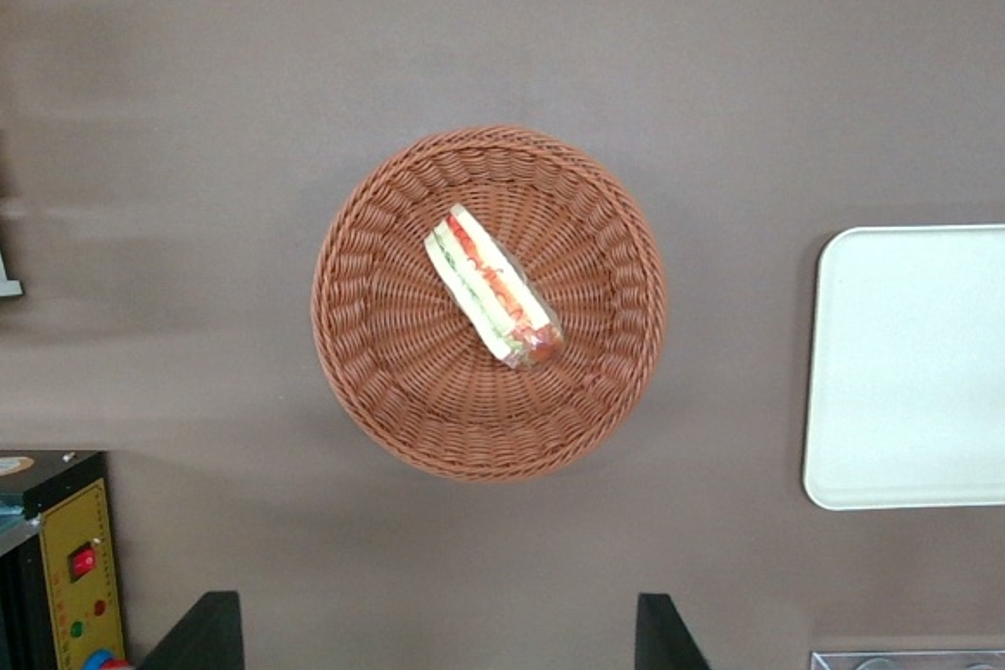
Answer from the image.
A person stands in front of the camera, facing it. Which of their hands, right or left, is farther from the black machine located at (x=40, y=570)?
left
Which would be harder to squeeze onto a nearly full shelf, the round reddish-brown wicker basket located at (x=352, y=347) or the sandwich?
the round reddish-brown wicker basket
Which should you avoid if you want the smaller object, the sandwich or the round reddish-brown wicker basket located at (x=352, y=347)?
the round reddish-brown wicker basket
